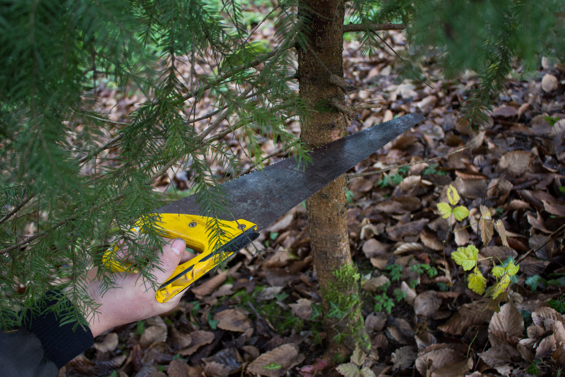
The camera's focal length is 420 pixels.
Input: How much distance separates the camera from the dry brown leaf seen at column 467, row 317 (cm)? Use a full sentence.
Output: The camera is separated from the dry brown leaf seen at column 467, row 317 by 63.6 centimeters.
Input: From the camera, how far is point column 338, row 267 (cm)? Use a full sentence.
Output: From the viewpoint of this photo, point column 338, row 267 is 64.8 centimeters away.
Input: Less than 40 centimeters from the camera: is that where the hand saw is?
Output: Nope
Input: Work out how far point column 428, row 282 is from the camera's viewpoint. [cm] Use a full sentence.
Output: The camera is separated from point column 428, row 282 by 72.5 centimeters.
